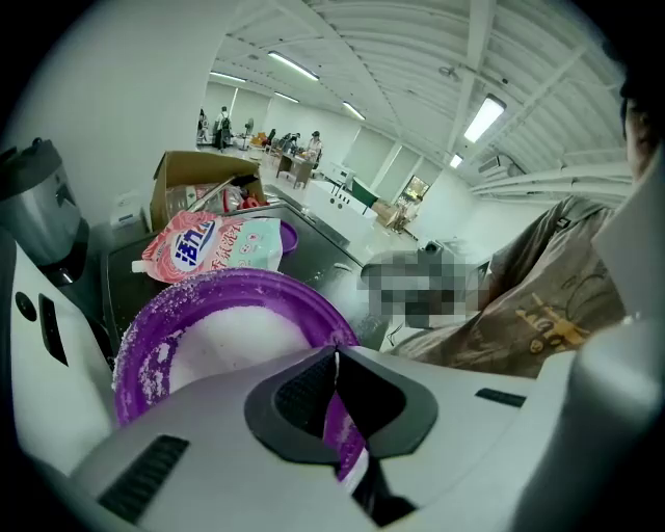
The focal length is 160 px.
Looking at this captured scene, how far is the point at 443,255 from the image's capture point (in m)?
0.197

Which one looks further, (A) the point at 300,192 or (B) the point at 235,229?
(A) the point at 300,192

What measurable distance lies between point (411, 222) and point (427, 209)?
0.591 meters

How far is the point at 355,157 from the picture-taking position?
4.245 meters

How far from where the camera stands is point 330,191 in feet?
8.990

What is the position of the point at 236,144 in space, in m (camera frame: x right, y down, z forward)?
(-3.074, -4.018, 3.818)

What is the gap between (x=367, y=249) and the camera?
281.9 cm

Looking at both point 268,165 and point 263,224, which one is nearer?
point 263,224

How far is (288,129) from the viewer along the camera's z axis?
14.442 feet

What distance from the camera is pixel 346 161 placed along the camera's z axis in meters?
4.389

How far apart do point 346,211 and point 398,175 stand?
2816mm

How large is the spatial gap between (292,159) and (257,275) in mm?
4379

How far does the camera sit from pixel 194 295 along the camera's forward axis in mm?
100

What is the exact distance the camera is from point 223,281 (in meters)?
0.113

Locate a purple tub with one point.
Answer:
[134,333]

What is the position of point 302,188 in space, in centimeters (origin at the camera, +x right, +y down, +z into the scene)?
(-72.5, -204.2, 369.3)

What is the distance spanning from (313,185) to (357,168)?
2542 mm

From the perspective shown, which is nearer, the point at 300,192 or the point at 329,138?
the point at 300,192
